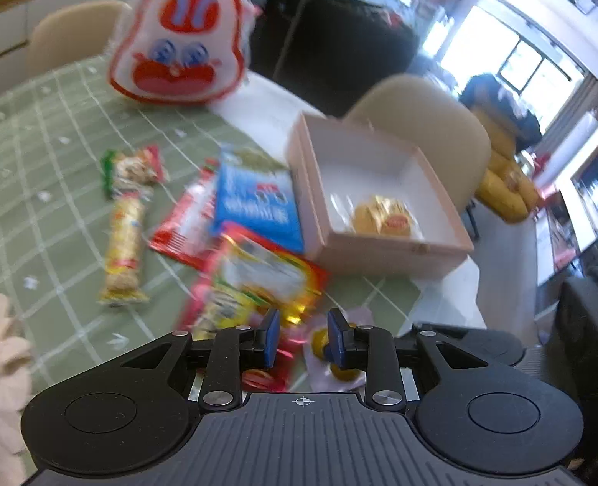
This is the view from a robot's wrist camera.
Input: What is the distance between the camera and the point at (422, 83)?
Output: About 64.1 centimeters.
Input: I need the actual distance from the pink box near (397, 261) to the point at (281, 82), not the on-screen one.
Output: About 246.3 centimeters.
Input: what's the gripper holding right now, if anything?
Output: nothing, it looks empty
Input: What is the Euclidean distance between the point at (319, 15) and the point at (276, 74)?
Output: About 69.9 centimeters.
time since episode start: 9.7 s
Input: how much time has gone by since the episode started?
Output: 9.7 s
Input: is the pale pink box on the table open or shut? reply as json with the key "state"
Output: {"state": "open"}
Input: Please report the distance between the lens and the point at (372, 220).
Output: About 28.8 centimeters.
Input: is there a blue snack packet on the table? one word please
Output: yes
